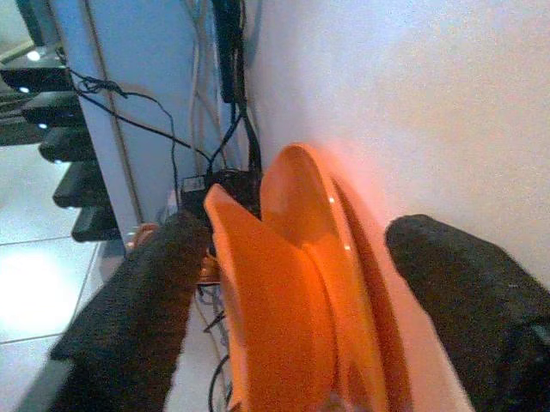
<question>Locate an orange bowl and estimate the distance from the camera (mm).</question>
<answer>column 292, row 300, 198 mm</answer>
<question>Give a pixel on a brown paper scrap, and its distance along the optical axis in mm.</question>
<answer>This photo doesn't show any brown paper scrap.</answer>
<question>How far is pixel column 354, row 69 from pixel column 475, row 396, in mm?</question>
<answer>About 120 mm</answer>
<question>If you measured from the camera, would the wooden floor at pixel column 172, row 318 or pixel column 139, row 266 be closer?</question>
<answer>There isn't a wooden floor in this view.</answer>
